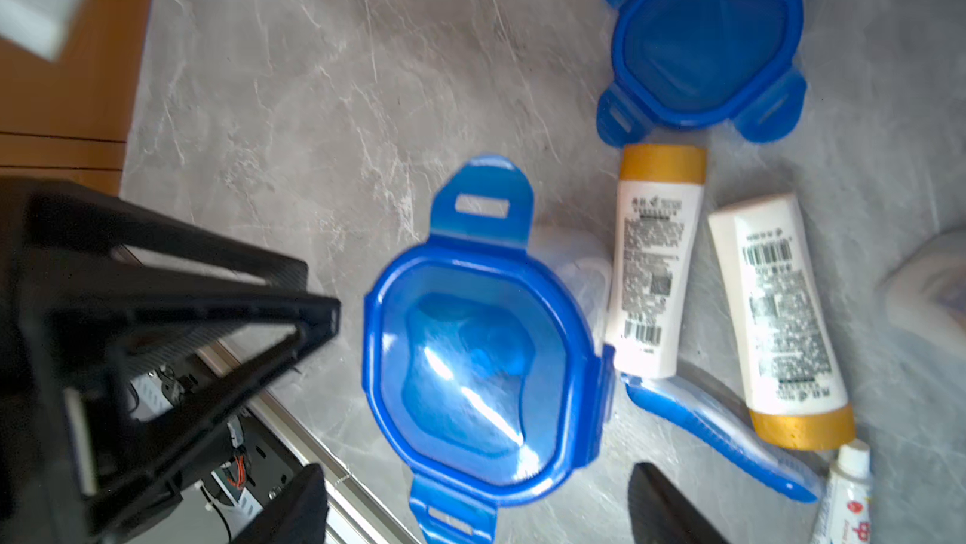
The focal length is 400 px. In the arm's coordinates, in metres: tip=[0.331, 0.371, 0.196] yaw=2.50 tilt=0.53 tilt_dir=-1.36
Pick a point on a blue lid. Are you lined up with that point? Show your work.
Blue lid: at (484, 373)
Spot straight below the gripper: (521, 419)
Error right in the picture ≈ -0.012 m
Error up in the picture ≈ 0.012 m
Picture right, in the arm's axes = (cos(yaw), sin(yaw)) = (cos(2.50), sin(2.50)) = (-0.801, 0.598)
Picture up, in the arm's axes = (-sin(yaw), cos(yaw)) = (-0.598, -0.801)
Move = error right × picture right + error up × picture up = -0.012 × (-0.801, 0.598) + 0.012 × (-0.598, -0.801) = (0.002, -0.017) m
Target = tip + move = (0.331, 0.371) + (0.002, -0.017) = (0.333, 0.354) m
Distance to move = √(0.002² + (-0.017)²) = 0.017 m
Lined up (within 0.02 m)? 0.017 < 0.02, so yes
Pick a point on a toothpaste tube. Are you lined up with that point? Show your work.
Toothpaste tube: at (842, 535)
Spot straight below the gripper: (521, 419)
Error right in the picture ≈ 0.131 m
Error up in the picture ≈ -0.093 m
Picture right, in the arm's axes = (cos(yaw), sin(yaw)) = (cos(2.50), sin(2.50)) = (-0.801, 0.598)
Picture up, in the arm's axes = (-sin(yaw), cos(yaw)) = (-0.598, -0.801)
Move = error right × picture right + error up × picture up = 0.131 × (-0.801, 0.598) + (-0.093) × (-0.598, -0.801) = (-0.049, 0.153) m
Target = tip + move = (0.331, 0.371) + (-0.049, 0.153) = (0.282, 0.524) m
Distance to move = √((-0.049)² + 0.153²) = 0.161 m
Lined up (within 0.02 m)? 0.161 ≥ 0.02, so no
